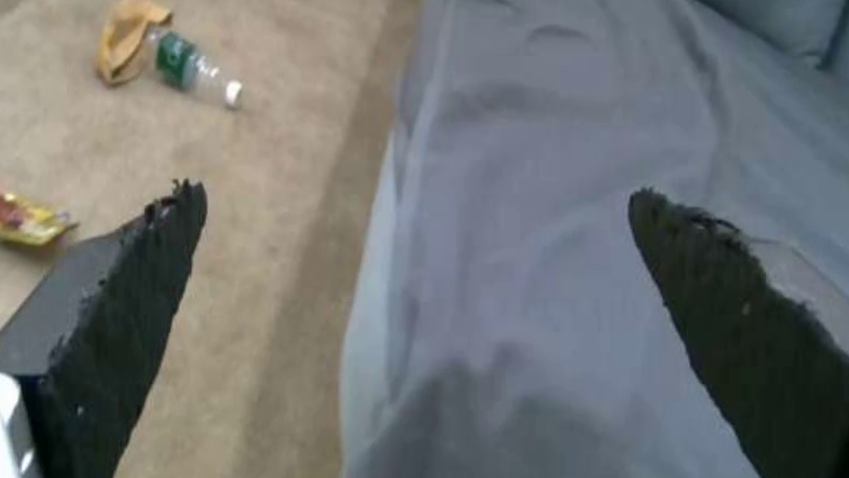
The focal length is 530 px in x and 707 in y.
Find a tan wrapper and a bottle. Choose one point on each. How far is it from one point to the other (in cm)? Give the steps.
Tan wrapper: pixel (135, 12), depth ≈ 95.4 cm
Bottle: pixel (185, 69), depth ≈ 91.5 cm
Gap across the image ≈ 13.7 cm
Depth gap = 95.4 − 91.5 = 3.9 cm
Total distance = √(gap across the image² + depth gap²) = √(13.7² + 3.9²) = 14.2 cm
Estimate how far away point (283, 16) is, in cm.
128.6
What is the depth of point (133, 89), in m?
0.904
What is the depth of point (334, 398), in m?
0.597
